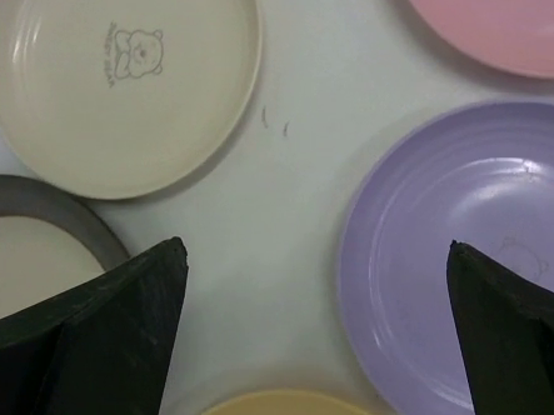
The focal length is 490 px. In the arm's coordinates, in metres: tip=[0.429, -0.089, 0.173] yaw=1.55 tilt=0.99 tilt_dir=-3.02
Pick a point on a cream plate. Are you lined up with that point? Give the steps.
Cream plate: pixel (124, 43)
Where the gripper would land if lowered vertically: (380, 248)
Offset right in the image ≈ -0.172 m
Offset up in the image ≈ 0.140 m
Image right, in the arm's axes = (cos(yaw), sin(yaw)) = (cos(1.55), sin(1.55)) = (0.021, 1.000)
Image up, in the arm's axes = (-sin(yaw), cos(yaw)) = (-1.000, 0.021)
Move = offset right × image right + offset up × image up = -0.172 × (0.021, 1.000) + 0.140 × (-1.000, 0.021) = (-0.144, -0.169) m
Target = tip + move = (0.429, -0.089) + (-0.144, -0.169) = (0.285, -0.258) m
Length of the move = √((-0.144)² + (-0.169)²) = 0.222 m
Lined up (within 0.02 m)? 0.222 ≥ 0.02, so no
